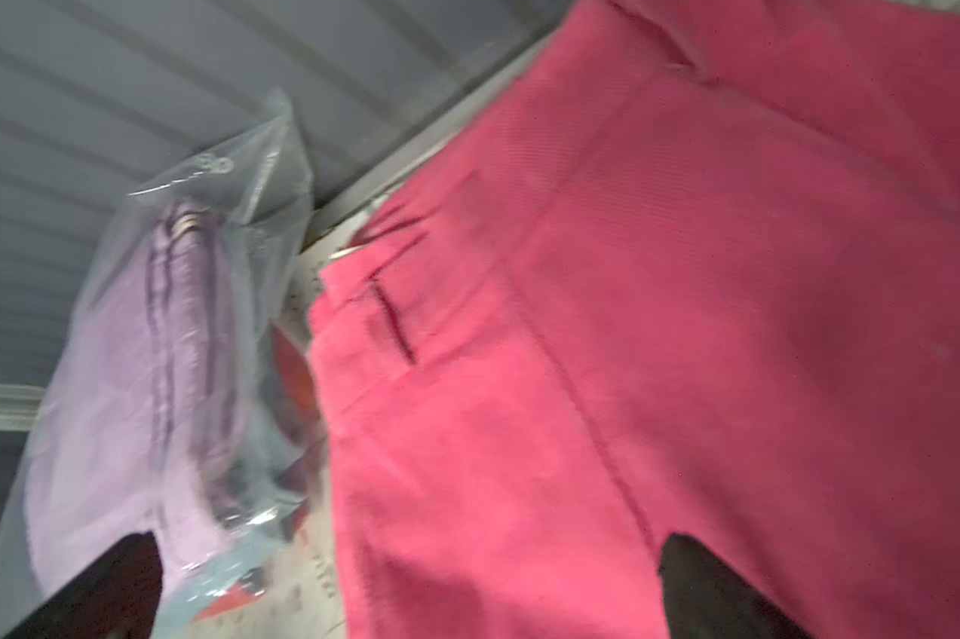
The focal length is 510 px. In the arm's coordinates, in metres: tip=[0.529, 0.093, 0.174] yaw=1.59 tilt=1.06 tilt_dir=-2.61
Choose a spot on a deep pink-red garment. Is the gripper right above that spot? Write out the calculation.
Deep pink-red garment: pixel (755, 297)
Where the gripper would land: (604, 542)
Offset right in the image ~ 0.054 m
Offset up in the image ~ 0.059 m
Image right, in the arm's axes = (cos(yaw), sin(yaw)) = (cos(1.59), sin(1.59)) = (-0.019, 1.000)
Image up, in the arm's axes = (-sin(yaw), cos(yaw)) = (-1.000, -0.019)
Move = offset right * image right + offset up * image up = 0.054 * (-0.019, 1.000) + 0.059 * (-1.000, -0.019) = (-0.060, 0.053) m
Goal = tip + move = (0.529, 0.093) + (-0.060, 0.053) = (0.469, 0.146) m
Distance to move = sqrt((-0.060)**2 + 0.053**2) = 0.080 m
Lined up (within 0.02 m)? 0.080 >= 0.02, so no
